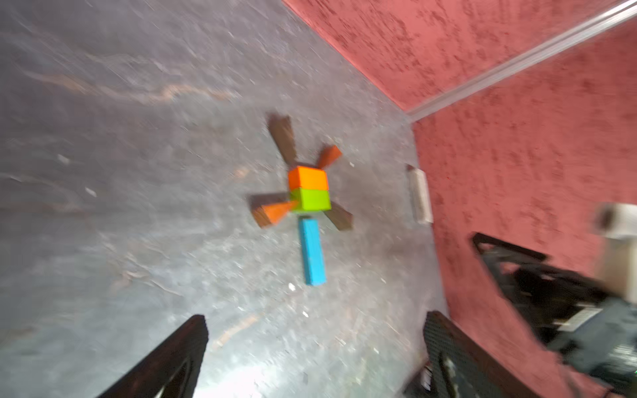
Prompt: Determine the axial distance between the fingertips and the lime-green block at (313, 199).
[A] 150.0 centimeters
[B] 81.2 centimeters
[C] 23.8 centimeters
[D] 44.0 centimeters
Response: C

Prompt: what's the side-to-side gap from the fingers to the lime-green block at (313, 199)
(in cm)
Response: Left: 0.4 centimeters.

Prompt: How much further along its pointing direction must the tool tip go to reach the level of the orange block at (304, 177)?
[A] 39.2 centimeters
[B] 24.9 centimeters
[C] 15.8 centimeters
Response: B

Prompt: What is the fingertip distance to the blue bar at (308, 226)?
[A] 24.7 centimeters
[B] 11.8 centimeters
Response: A

Prompt: Which way is the orange block at (304, 177) from the gripper, left or right?
[A] right
[B] left
Response: B

